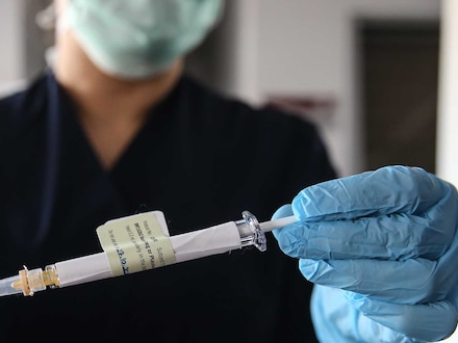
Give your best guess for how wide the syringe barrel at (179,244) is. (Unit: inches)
0.4 in

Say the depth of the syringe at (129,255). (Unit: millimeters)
240 mm

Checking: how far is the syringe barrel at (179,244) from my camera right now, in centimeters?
24.5 cm

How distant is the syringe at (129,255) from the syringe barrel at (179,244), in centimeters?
2.0 cm

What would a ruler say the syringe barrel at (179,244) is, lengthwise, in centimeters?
7.2 cm

